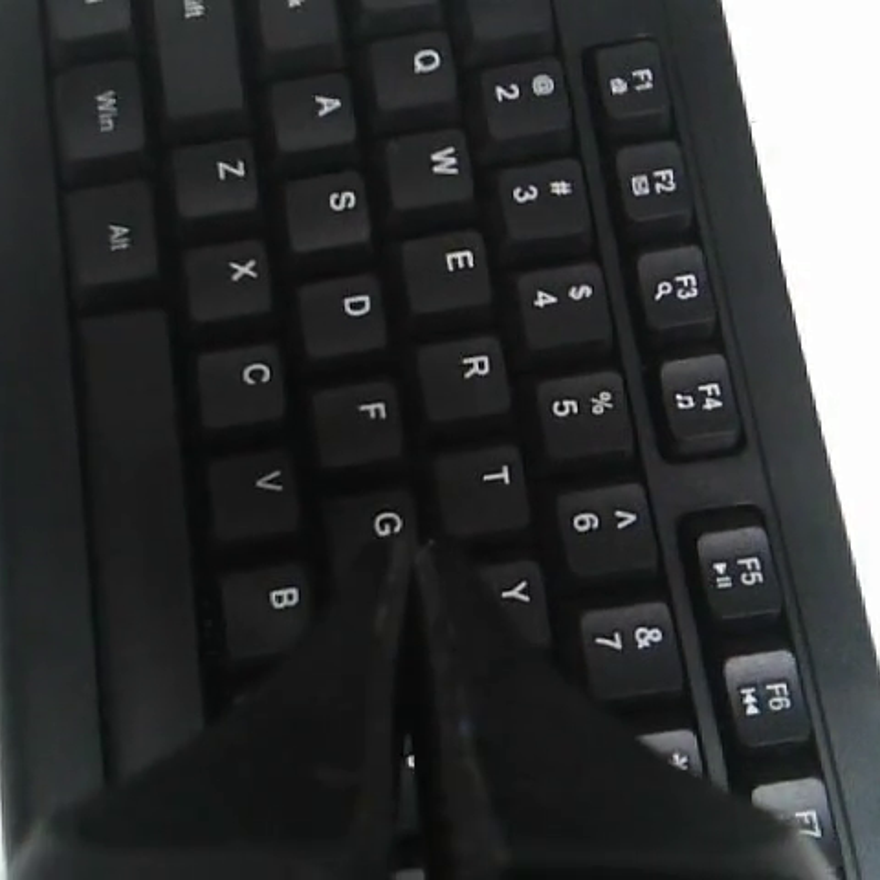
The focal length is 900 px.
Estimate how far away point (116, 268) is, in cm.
16.0
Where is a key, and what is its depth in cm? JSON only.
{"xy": [629, 642], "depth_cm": 14.2}
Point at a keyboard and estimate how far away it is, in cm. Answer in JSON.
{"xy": [349, 274], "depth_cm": 15.7}
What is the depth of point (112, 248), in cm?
16.0
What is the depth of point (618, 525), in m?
0.145
